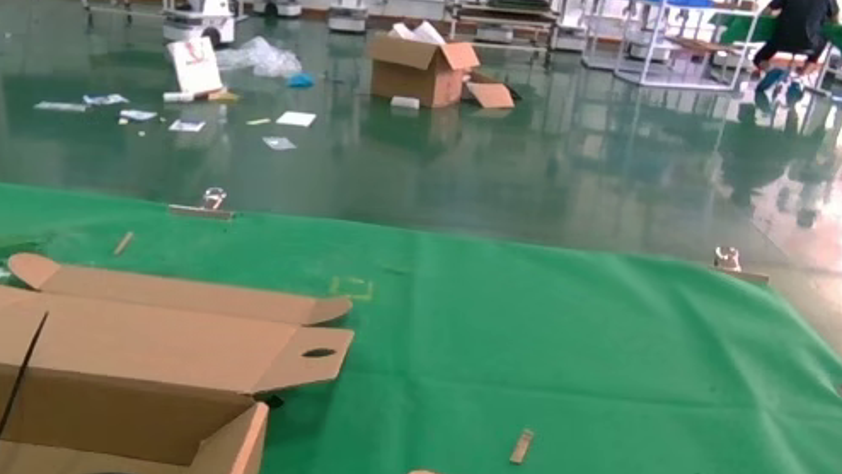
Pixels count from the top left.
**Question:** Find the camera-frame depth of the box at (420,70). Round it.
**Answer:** 395 centimeters

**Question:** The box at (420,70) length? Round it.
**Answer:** 55 centimeters

